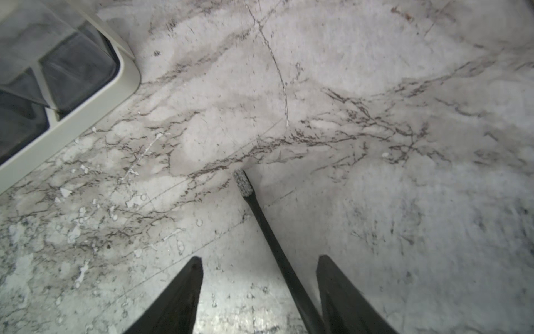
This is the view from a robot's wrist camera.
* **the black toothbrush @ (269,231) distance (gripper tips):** 4.0 centimetres
